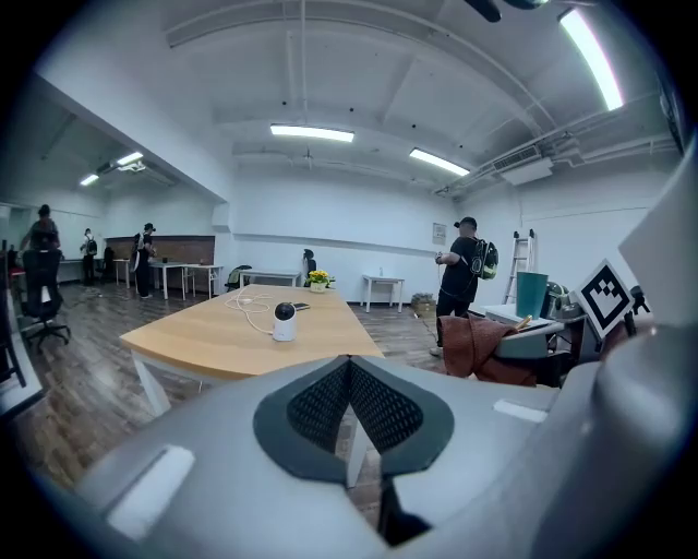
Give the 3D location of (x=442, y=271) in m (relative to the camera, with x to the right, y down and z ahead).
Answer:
(2.544, -0.137, 4.074)

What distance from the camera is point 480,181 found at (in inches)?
115.56

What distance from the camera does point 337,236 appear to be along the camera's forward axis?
3.515 meters

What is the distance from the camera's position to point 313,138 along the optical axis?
2523 mm

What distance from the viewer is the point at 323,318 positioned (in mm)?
714

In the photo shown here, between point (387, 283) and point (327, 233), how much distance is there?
1.806 meters

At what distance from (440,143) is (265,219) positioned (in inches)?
148.82

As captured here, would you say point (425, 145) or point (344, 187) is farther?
point (344, 187)

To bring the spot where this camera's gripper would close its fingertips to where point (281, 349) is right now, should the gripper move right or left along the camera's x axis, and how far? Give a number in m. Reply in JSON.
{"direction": "left", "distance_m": 0.190}

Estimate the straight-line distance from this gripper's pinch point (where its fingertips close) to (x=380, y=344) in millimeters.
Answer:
2063

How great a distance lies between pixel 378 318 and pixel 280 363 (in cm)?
277.1

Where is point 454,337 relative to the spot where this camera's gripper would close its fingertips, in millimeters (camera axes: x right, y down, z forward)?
(136, 30, 83)

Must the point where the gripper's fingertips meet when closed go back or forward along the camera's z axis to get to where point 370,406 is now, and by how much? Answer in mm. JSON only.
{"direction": "back", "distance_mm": 25}

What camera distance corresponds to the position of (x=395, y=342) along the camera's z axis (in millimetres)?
2032

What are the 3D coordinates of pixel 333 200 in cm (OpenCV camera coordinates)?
(-31.8, -167.1, 341.3)

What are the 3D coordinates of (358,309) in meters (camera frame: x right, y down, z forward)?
(0.222, 0.699, 3.416)

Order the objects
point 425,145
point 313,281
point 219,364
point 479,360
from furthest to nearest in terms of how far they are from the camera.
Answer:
point 425,145 → point 313,281 → point 219,364 → point 479,360

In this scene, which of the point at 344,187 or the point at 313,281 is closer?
the point at 313,281

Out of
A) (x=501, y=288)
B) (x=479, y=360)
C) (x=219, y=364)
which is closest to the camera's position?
(x=479, y=360)

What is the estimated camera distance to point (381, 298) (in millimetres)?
3860

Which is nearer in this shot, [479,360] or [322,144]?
[479,360]

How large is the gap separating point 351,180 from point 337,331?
3.713m

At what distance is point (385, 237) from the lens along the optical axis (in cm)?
369.7

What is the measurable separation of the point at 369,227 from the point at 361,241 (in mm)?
373

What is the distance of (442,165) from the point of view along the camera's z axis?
2288 millimetres

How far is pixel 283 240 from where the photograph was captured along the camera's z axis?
3.399 meters

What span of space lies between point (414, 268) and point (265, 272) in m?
3.351
